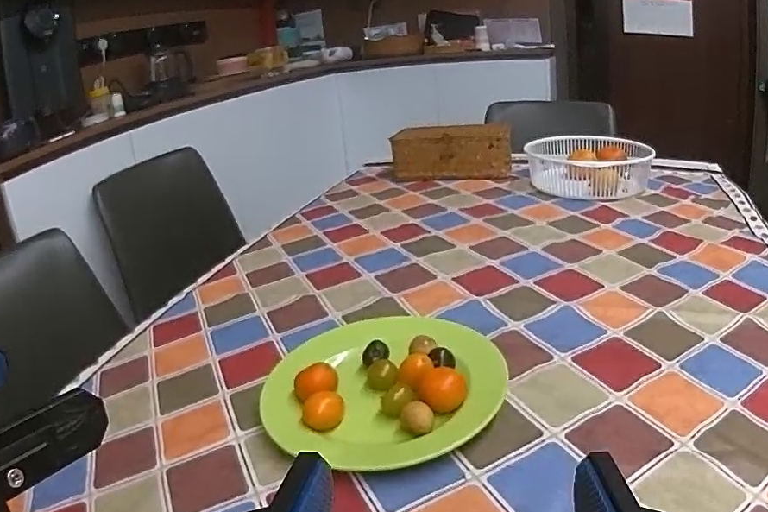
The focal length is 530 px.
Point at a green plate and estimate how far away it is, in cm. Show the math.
Pixel: (489, 385)
Opposite edges: (259, 412), (508, 376)
Apparent size = sqrt((508 - 259)**2 + (412 - 376)**2) = 252 px
True size ~ 21.8 cm
Depth = focal length * true size / apparent size = 530 * 21.8 / 252 = 45.8 cm
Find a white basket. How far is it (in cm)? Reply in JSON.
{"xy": [588, 165], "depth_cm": 87.5}
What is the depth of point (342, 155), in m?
2.176
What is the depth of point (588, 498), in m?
0.111
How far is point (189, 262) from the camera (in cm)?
118.6
